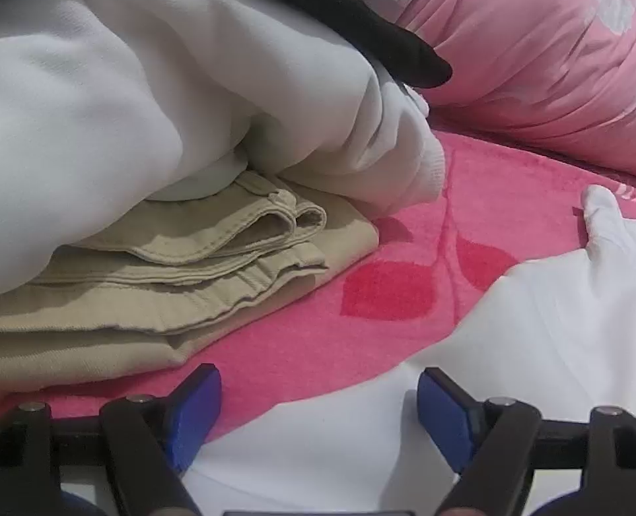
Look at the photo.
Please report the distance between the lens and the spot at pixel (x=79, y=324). 4.8 in
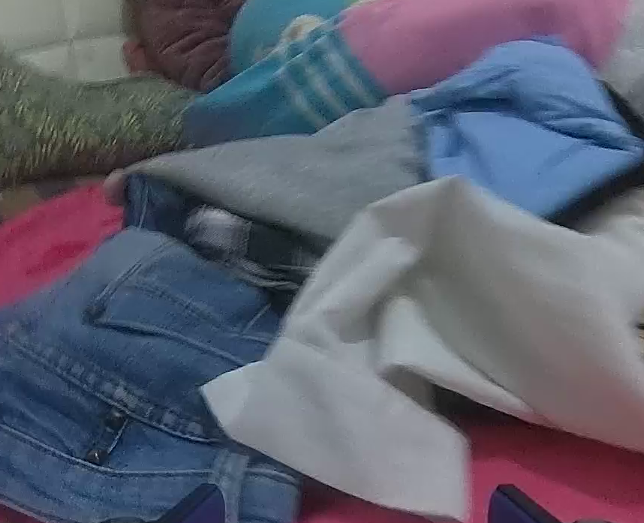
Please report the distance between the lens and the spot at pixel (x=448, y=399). 10.1 in
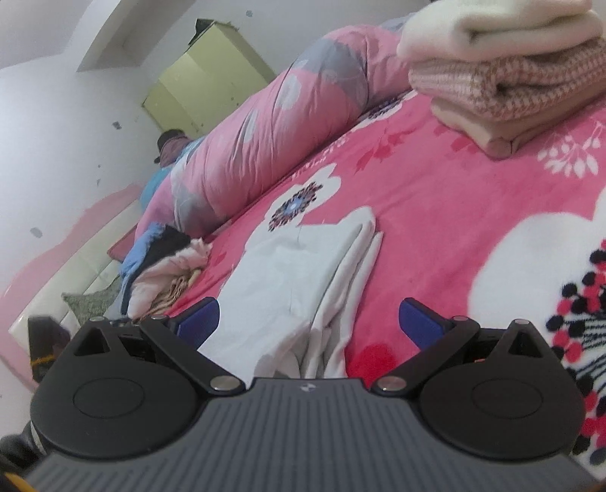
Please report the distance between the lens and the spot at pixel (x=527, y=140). 8.3 in
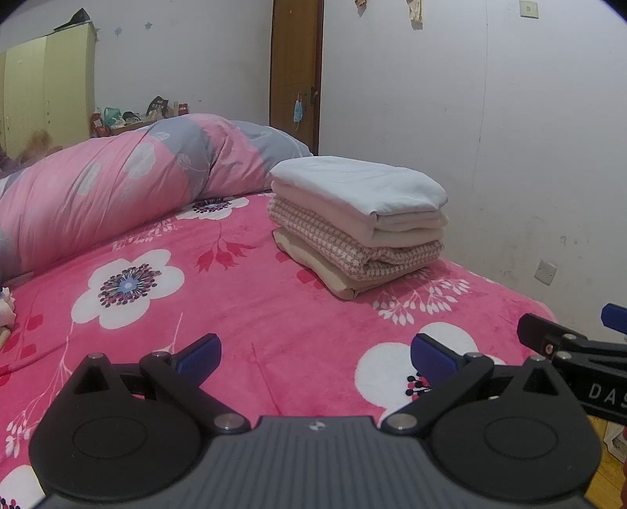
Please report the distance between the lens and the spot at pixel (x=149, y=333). 15.3 in
